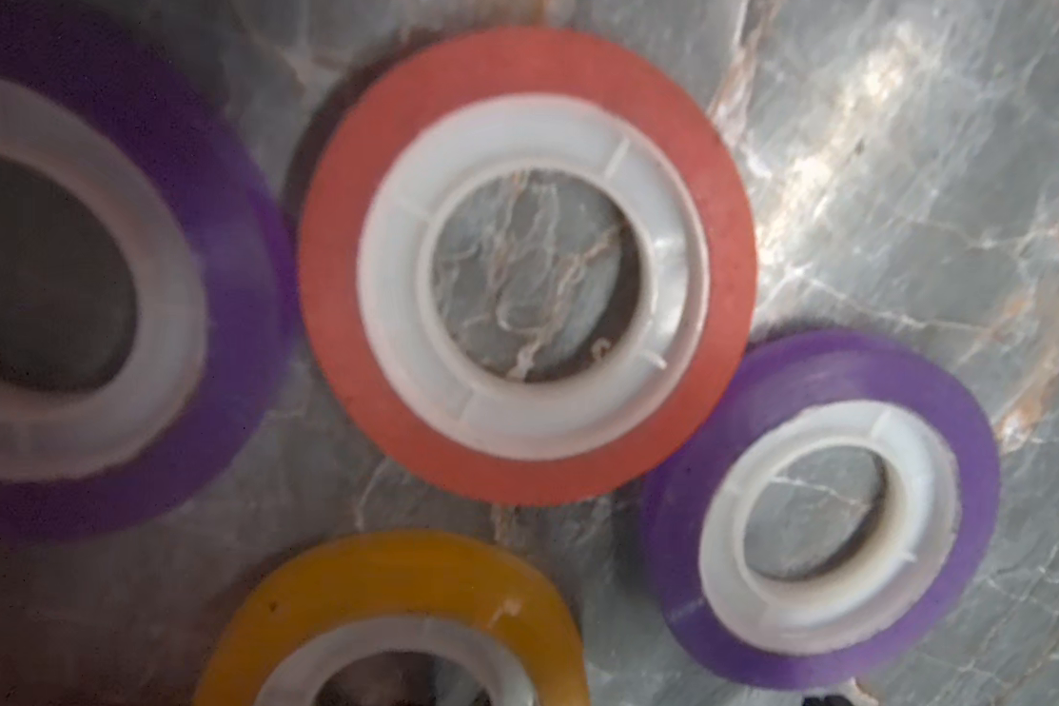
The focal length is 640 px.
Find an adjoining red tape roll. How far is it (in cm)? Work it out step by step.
Location: (508, 100)
Opposite edges: (528, 28), (528, 504)
Apparent size = 504 - 28 = 476 px
True size ≈ 5.2 cm
Distance from the camera = focal length * true size / apparent size = 640 * 5.2 / 476 = 7.0 cm
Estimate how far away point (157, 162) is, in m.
0.06
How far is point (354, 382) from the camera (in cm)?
7.4
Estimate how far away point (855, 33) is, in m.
0.08
